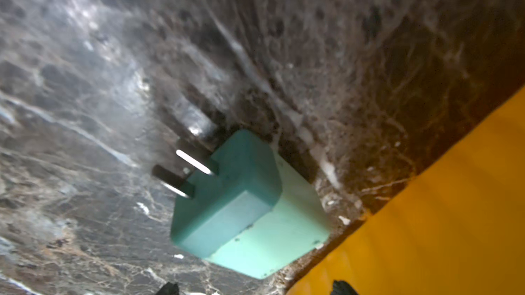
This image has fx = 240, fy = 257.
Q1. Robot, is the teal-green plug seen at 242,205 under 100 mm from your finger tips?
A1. yes

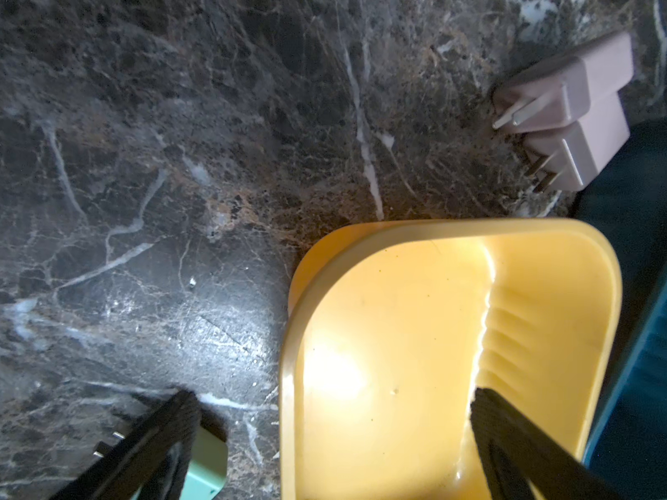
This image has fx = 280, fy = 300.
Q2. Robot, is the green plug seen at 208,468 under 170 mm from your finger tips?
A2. yes

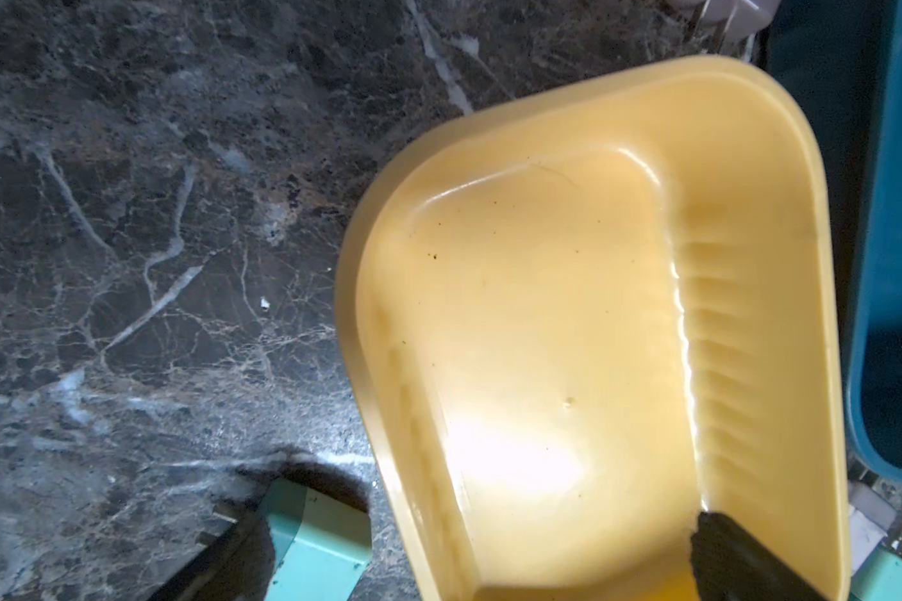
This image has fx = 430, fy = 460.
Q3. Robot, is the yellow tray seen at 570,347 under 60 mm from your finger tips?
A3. no

